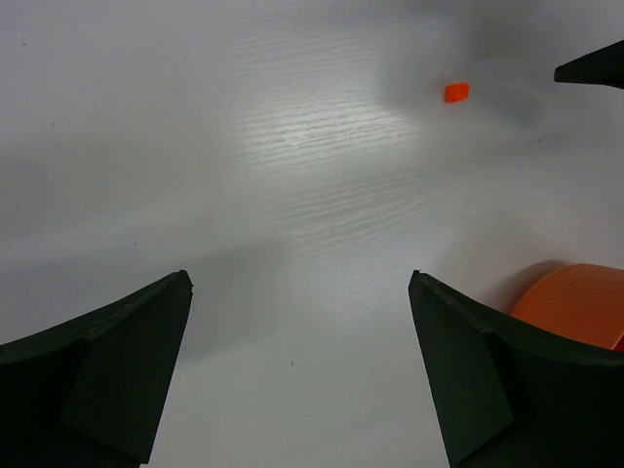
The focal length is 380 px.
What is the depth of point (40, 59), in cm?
19.4
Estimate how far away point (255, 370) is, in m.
0.264
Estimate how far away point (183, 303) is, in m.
0.143
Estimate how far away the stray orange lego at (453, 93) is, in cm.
26.9
